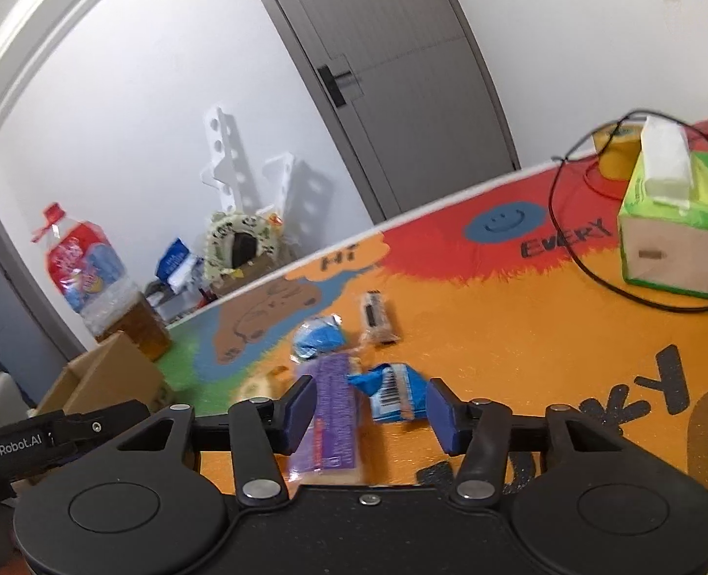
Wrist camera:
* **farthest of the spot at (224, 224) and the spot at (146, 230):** The spot at (146, 230).
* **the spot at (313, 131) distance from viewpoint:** 1.74 m.
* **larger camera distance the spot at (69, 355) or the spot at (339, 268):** The spot at (69, 355).
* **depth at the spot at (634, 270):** 0.20 m.
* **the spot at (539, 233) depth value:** 0.32 m.
